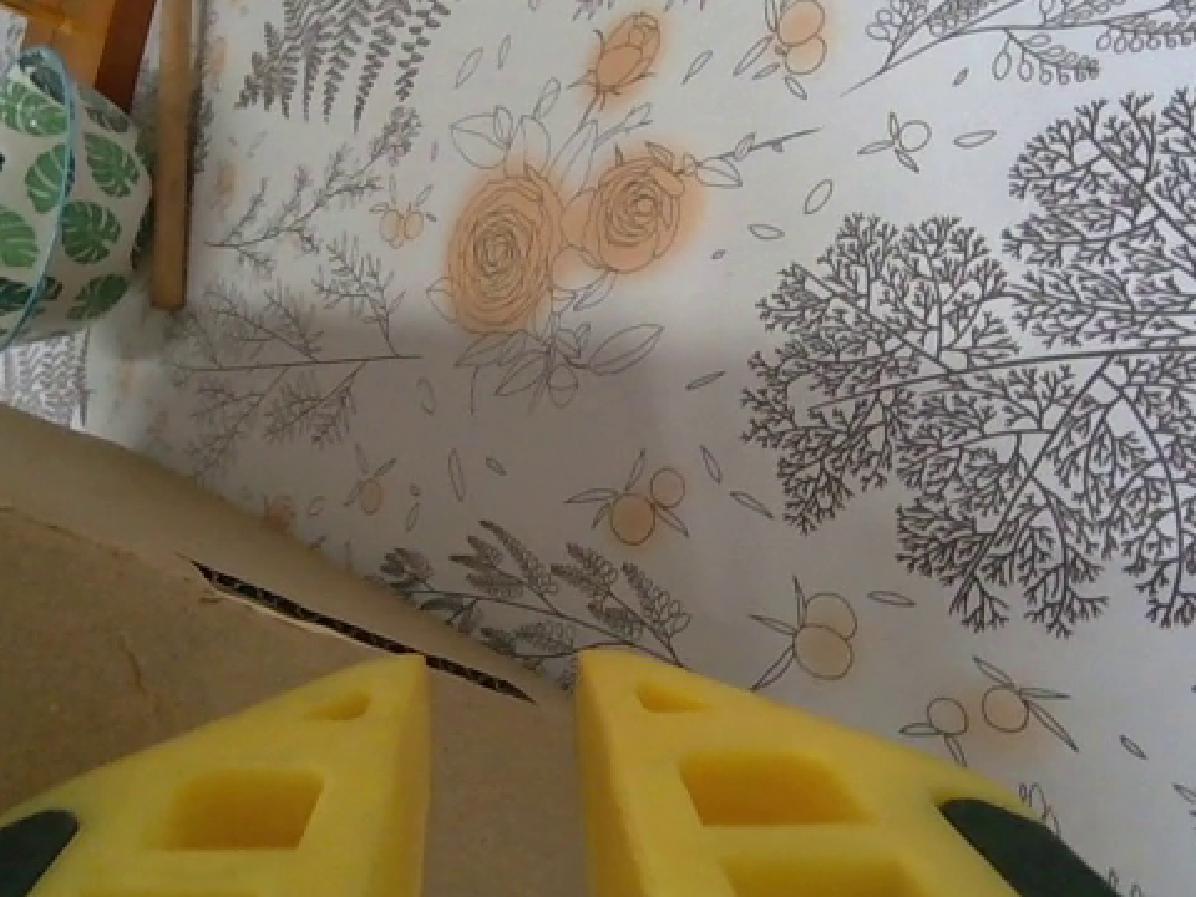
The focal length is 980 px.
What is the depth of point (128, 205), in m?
0.355
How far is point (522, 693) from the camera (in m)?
0.191
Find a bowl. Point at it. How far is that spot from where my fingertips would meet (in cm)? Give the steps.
Where the fingertips would meet: pixel (502, 698), depth ~ 9.3 cm
Bowl: pixel (71, 210), depth ~ 33.3 cm
Ahead = object depth - fingertip depth = 33.3 - 9.3 = 24.0 cm
Right of the fingertips ~ -14.5 cm
Down from the fingertips ~ -7.6 cm
Straight-line distance = sqrt(ahead**2 + right**2 + down**2) = sqrt(24.0**2 + (-14.5)**2 + (-7.6)**2) = 29.1 cm
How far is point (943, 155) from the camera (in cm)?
17.1
